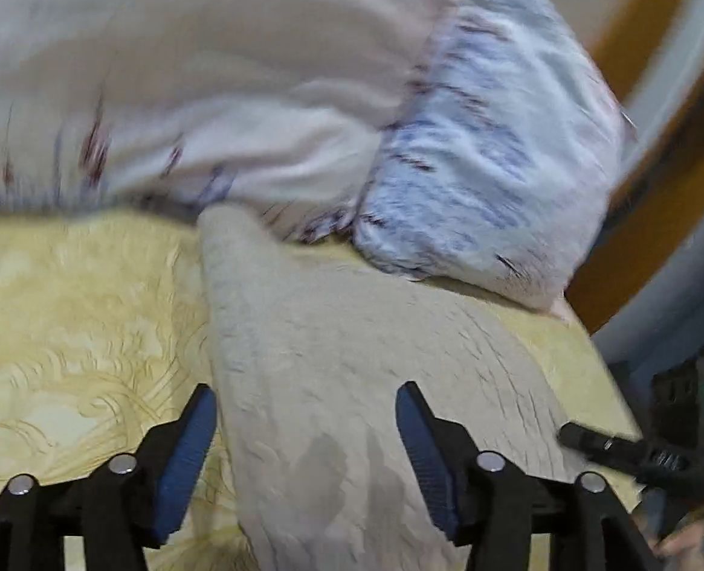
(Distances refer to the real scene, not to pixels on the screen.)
[request] how far between point (179, 229) and point (260, 506)
[reply] About 20.2 cm.
[request] how far between point (158, 454) and point (170, 293)
[reply] About 15.0 cm.
[request] how far between point (195, 19) and point (435, 26)
[reply] About 20.4 cm.
[request] How far does the camera sit from point (260, 506)?
[reply] About 11.3 cm.
